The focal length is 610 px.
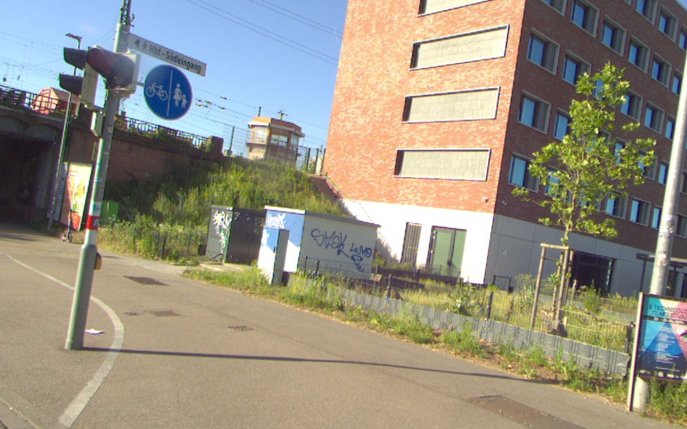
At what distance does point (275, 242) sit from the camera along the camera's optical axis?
14.9 metres

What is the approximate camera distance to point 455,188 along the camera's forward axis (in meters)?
31.1

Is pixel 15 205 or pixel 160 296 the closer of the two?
pixel 160 296

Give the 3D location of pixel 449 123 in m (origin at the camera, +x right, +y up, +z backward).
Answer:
(5.65, 4.67, -32.09)

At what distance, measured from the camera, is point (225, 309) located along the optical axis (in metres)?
10.5

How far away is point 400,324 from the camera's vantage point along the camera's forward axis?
33.3 feet

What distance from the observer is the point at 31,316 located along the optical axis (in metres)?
8.39

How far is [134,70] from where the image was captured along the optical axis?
6.50 meters

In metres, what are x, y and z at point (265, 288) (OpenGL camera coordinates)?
(-1.73, -1.62, -13.81)

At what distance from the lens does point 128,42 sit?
22.3ft

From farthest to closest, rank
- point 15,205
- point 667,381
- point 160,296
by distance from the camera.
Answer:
point 15,205 > point 160,296 > point 667,381

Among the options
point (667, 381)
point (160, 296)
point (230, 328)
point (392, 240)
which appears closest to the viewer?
point (667, 381)

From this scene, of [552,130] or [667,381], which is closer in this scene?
[667,381]

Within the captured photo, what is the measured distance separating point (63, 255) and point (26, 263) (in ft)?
12.0

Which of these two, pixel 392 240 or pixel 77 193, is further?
pixel 392 240

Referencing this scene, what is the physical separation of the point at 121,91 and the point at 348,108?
33.4 meters

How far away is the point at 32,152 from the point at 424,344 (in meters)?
32.5

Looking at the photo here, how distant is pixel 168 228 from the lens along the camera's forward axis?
25.5 m

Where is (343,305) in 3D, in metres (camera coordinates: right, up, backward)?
(0.02, -1.73, -11.90)

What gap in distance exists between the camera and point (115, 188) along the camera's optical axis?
32.1 meters

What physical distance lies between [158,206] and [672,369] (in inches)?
1018

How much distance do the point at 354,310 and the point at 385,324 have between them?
1821 millimetres

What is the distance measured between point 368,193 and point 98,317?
28.4 meters
